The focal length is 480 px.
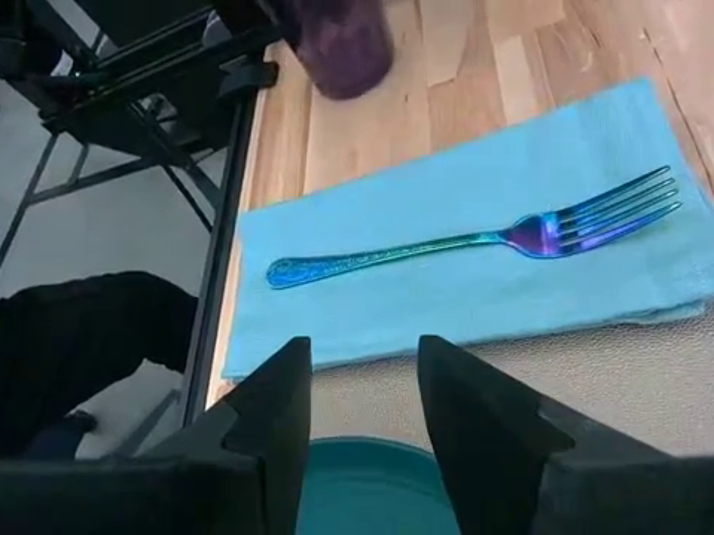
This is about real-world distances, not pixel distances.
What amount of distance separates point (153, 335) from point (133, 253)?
3.154 feet

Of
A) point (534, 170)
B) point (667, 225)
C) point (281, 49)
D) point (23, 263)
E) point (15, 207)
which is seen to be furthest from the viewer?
point (15, 207)

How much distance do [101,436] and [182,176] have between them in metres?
0.948

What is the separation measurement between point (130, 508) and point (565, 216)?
0.232 metres

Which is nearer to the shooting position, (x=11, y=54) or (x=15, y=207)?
(x=11, y=54)

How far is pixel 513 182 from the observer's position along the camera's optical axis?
0.820 ft

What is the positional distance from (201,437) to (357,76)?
1.048 ft

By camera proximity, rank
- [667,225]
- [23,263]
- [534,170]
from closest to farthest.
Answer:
[667,225]
[534,170]
[23,263]

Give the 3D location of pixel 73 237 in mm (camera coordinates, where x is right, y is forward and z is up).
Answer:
(-1123, 1815, 121)

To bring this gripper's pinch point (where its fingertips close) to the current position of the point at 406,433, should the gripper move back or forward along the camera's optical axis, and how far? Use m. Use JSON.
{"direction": "forward", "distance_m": 0.115}

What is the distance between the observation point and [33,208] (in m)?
2.062

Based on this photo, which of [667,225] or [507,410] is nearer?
[507,410]

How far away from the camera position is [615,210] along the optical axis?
8.66 inches

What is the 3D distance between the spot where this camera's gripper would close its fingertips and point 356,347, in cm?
13.3

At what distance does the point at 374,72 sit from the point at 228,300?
0.188 meters

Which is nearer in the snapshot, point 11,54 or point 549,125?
point 549,125

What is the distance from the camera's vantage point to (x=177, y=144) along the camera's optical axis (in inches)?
64.22

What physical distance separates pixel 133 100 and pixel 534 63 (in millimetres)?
400

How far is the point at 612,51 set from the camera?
0.930ft

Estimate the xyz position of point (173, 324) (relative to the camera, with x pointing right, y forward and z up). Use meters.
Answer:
(-0.317, 0.805, -0.099)

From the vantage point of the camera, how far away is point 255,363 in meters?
0.258

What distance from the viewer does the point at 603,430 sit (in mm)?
66

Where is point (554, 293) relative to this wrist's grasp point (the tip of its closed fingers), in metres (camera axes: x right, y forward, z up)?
(0.083, 0.105, 0.008)

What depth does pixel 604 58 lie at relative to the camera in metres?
0.282

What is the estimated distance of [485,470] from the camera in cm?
7.5

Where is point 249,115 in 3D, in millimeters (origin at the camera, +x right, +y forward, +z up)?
(-89, 391, 125)

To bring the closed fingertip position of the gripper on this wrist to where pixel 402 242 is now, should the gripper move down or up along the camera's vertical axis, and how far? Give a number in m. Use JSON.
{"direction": "up", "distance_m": 0.033}
